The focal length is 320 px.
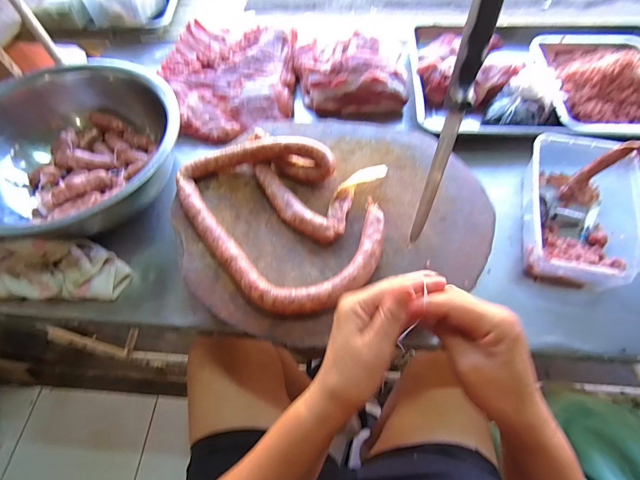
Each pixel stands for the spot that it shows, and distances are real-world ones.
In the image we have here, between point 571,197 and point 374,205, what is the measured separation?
0.391 metres

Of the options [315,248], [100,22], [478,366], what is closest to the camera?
[478,366]

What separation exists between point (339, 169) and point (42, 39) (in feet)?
2.309

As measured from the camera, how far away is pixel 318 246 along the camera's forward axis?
1.504ft

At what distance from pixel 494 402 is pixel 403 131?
46.2 cm

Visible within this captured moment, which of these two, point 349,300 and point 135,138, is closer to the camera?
point 349,300

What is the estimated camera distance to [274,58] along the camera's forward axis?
2.449ft

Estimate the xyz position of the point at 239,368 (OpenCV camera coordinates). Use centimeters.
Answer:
(-12.7, 20.1, 50.9)

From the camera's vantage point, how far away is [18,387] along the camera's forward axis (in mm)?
1027

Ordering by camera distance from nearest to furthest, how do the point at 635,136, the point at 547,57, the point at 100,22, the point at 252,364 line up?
the point at 252,364, the point at 635,136, the point at 547,57, the point at 100,22

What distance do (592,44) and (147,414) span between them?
1.609 metres

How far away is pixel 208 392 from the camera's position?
1.641 feet

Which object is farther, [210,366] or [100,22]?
[100,22]

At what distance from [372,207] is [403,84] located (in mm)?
369

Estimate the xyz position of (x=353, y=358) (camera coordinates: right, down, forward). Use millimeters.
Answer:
(26, 93, 253)

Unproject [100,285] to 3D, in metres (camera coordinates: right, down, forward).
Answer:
(-0.346, 0.072, 0.512)

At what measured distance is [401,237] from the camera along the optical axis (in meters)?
0.464

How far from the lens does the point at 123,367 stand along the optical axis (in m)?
1.097

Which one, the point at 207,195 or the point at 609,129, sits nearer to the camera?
the point at 207,195

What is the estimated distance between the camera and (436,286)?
0.281 m

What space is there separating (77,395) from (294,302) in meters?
1.021

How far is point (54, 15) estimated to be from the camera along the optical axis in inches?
30.48

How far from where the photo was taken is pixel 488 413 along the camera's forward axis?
25.0 cm
